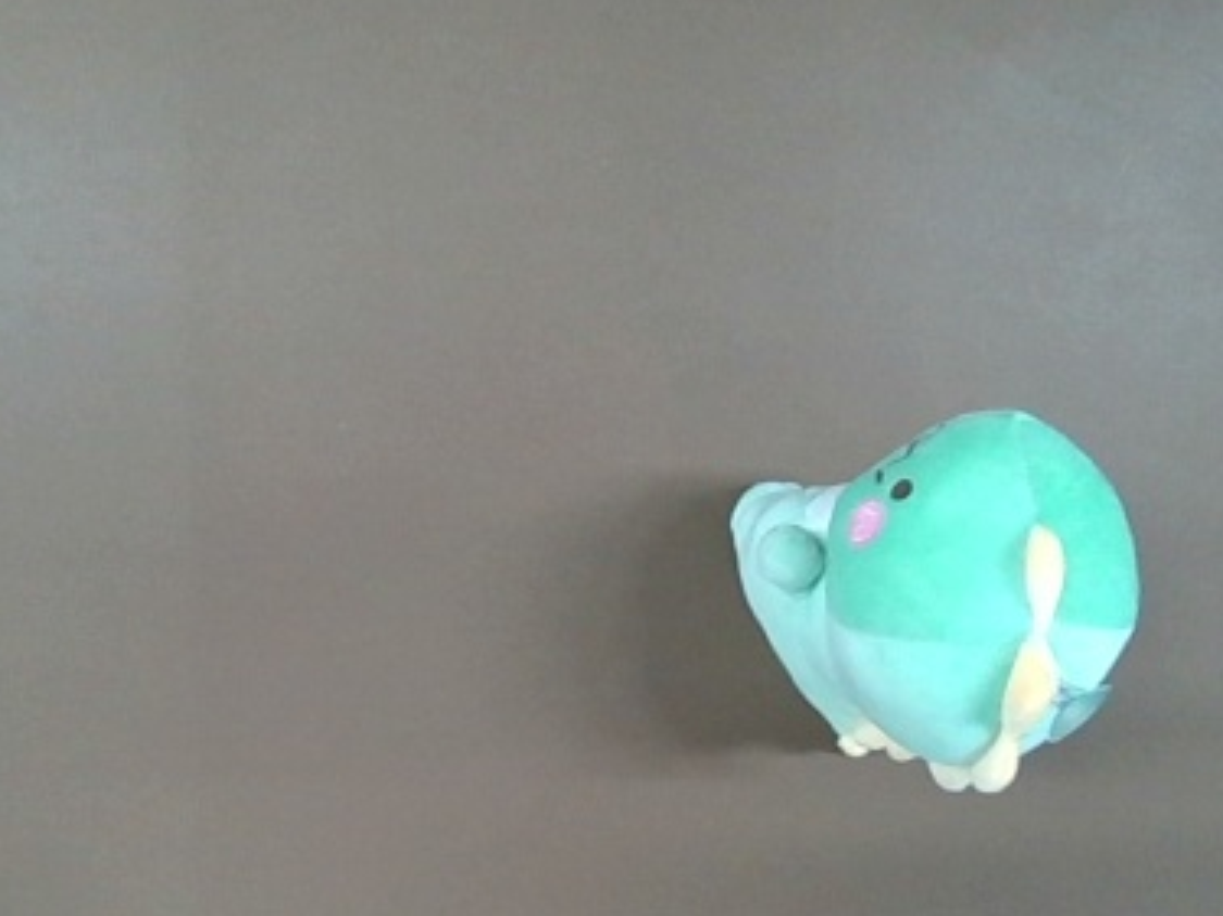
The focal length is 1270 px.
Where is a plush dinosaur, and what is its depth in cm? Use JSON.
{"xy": [944, 598], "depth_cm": 42.0}
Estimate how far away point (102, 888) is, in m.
0.620
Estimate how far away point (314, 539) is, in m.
0.591
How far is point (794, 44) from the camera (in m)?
0.553
